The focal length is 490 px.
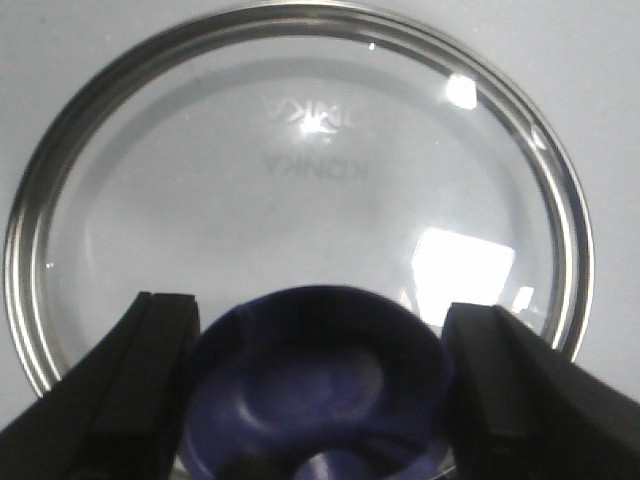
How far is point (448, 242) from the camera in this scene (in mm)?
174

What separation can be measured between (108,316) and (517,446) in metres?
0.146

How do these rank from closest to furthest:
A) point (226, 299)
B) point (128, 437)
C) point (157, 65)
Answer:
point (128, 437)
point (157, 65)
point (226, 299)

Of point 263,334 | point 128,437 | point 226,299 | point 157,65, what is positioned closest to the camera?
point 128,437

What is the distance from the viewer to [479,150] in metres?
0.164

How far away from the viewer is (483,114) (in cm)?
16.1

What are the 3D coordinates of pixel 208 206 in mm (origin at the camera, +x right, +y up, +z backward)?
(-38, 4, -166)

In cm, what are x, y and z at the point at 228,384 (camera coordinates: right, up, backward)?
(-1.7, -3.1, -9.2)

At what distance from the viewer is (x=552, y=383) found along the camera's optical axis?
79 millimetres

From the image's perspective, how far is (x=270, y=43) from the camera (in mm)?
151

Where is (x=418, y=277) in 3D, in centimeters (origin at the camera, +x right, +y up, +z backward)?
(3.5, -2.2, -17.8)

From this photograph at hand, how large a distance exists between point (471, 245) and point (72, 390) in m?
0.135

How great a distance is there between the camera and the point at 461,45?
151mm

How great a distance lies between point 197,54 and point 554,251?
0.136 m

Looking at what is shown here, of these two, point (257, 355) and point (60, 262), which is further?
point (60, 262)

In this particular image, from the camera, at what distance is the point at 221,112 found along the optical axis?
0.514 feet

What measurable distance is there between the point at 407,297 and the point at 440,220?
31 mm

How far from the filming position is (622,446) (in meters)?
0.065

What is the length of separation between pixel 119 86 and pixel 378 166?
8.6 centimetres

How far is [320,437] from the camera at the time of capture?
0.293 feet

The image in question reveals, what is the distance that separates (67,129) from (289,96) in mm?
69

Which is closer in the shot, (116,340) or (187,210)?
(116,340)

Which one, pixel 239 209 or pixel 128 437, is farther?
pixel 239 209
